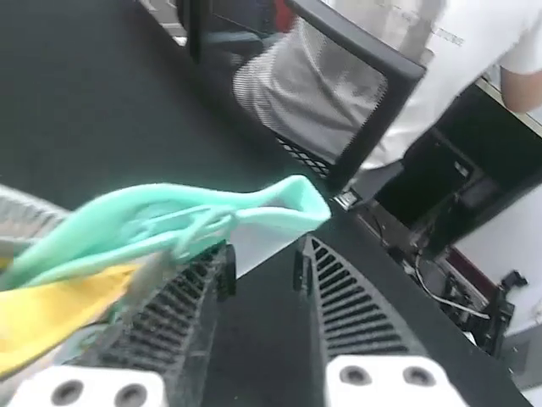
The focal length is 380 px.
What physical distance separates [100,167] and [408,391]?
0.374 m

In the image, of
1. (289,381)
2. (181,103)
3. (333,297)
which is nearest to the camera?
(333,297)

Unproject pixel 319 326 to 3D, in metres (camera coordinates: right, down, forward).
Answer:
(0.013, 0.031, 0.091)

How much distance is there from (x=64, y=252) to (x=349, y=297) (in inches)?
3.48

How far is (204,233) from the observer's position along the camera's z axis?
0.423 feet

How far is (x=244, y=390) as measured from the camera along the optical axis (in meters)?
0.310

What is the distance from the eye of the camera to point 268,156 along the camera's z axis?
20.03 inches

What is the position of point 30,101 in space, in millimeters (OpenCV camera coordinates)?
(-245, -100, 401)

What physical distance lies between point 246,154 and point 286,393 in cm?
28.1

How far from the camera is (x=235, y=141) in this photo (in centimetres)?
50.3

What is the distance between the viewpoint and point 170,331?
90mm

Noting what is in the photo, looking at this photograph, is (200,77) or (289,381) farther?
(200,77)

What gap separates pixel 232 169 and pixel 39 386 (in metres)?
0.403

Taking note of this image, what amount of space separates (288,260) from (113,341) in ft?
1.098

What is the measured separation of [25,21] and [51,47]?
0.178 ft

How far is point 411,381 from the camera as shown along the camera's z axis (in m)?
0.077

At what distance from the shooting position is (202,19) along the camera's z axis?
2.071 ft

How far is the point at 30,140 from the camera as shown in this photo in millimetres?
372

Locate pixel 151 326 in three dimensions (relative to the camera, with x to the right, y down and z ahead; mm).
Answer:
(-27, 30, 90)

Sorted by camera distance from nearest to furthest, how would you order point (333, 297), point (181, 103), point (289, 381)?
point (333, 297), point (289, 381), point (181, 103)

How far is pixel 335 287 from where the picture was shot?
106mm

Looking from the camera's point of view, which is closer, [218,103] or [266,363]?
[266,363]

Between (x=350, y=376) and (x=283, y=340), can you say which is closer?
(x=350, y=376)
